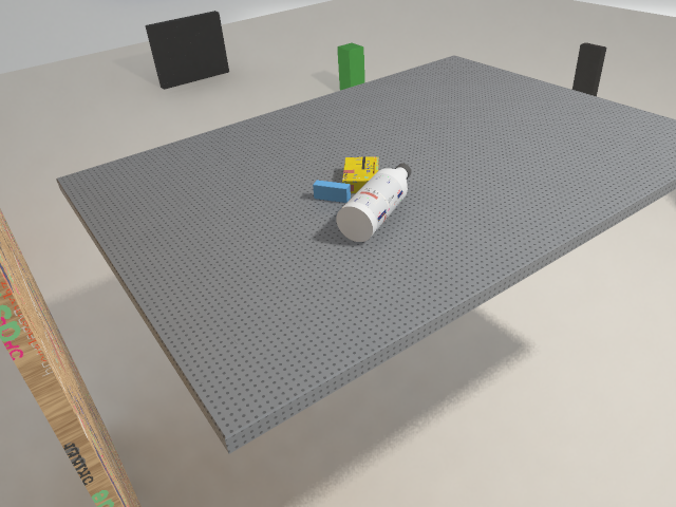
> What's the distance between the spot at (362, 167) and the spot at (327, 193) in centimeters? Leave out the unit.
9.8
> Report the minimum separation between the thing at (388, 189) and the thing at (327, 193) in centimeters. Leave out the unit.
3.6
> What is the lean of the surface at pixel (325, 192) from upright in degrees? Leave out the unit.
0
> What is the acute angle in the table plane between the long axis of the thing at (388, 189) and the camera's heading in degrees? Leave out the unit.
31
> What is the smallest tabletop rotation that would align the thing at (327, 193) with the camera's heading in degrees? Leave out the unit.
67
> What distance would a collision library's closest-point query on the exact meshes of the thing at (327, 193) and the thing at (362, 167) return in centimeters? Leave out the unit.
1.1
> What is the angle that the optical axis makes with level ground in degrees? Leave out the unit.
36
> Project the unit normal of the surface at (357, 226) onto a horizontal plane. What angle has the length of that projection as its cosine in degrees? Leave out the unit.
0
